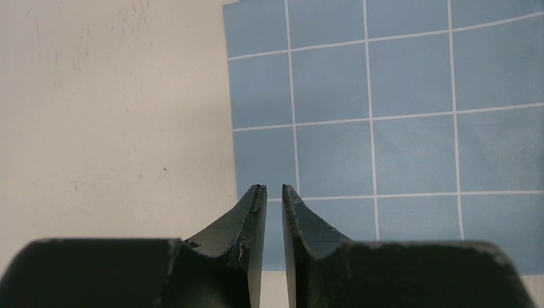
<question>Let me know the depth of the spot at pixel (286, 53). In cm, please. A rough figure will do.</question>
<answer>31 cm from the camera.</answer>
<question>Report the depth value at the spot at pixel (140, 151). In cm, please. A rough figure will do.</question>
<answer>Close to 35 cm.</answer>
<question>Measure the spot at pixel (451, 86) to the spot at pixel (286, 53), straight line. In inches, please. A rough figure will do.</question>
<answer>Roughly 7 in.</answer>
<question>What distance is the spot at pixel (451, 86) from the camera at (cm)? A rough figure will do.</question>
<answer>It's 28 cm away.</answer>
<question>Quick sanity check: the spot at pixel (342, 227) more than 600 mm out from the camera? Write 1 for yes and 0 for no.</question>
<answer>0</answer>
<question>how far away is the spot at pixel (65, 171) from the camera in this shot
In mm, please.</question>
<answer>Roughly 373 mm.</answer>
